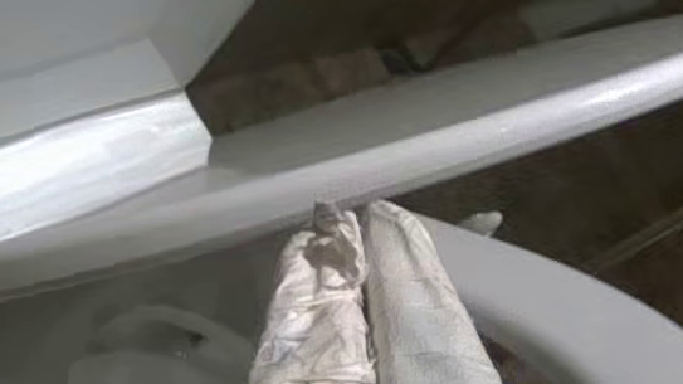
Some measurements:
The distance between the camera and pixel (74, 208) comes out to 0.595 metres.
The distance between the camera and pixel (156, 107) comes out to 0.700 metres.
The distance between the camera and pixel (73, 170) comes out to 0.620 metres.
